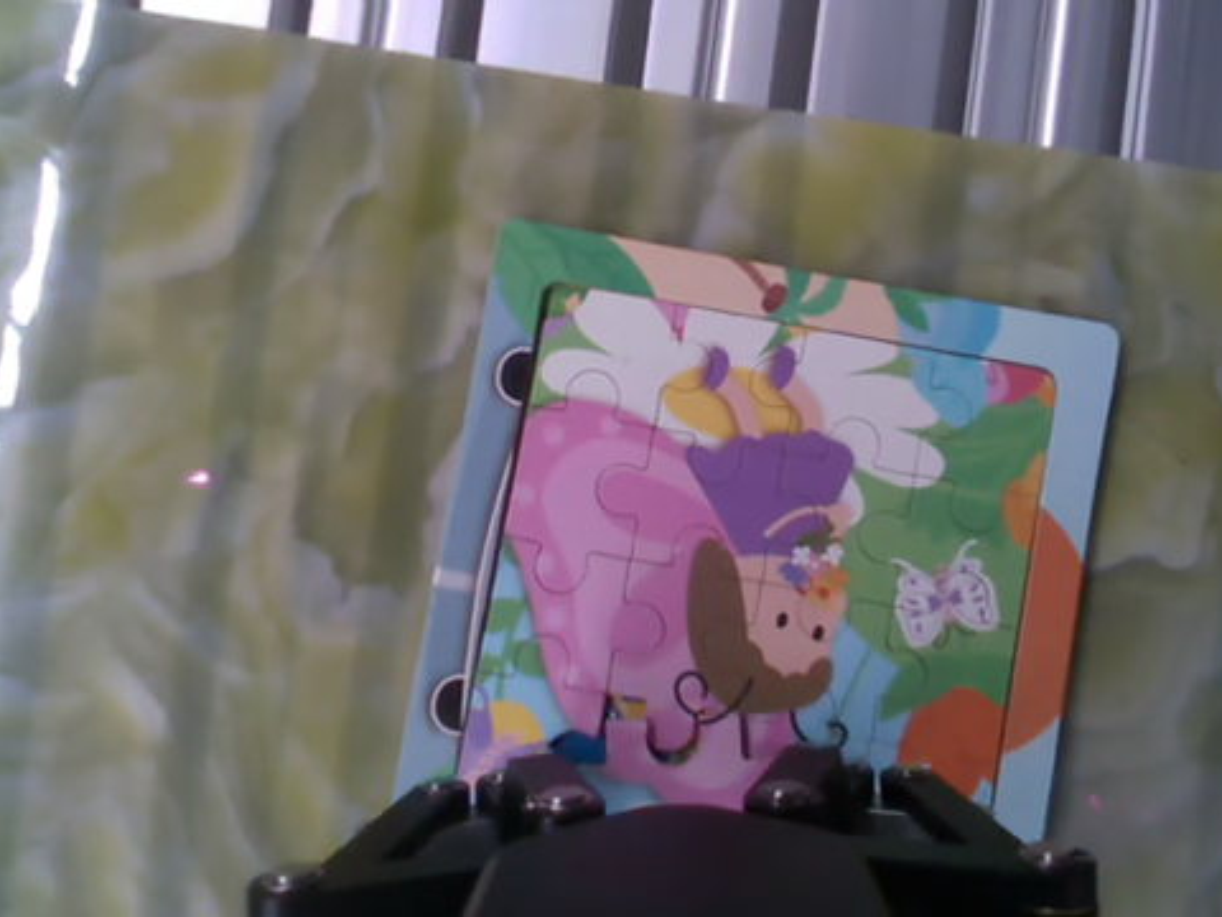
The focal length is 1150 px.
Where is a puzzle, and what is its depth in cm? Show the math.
Position in the image: (785, 475)
Opposite edges: (458, 497), (1076, 594)
Size in pixels = √((1076 − 458)² + (594 − 497)²) = 626 px
Actual size ≈ 14.7 cm
Depth = focal length × actual size ÷ size in pixels = 1150 × 14.7 ÷ 626 = 27.0 cm
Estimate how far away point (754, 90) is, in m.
0.281
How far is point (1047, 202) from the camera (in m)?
0.280
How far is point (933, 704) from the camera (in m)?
0.268
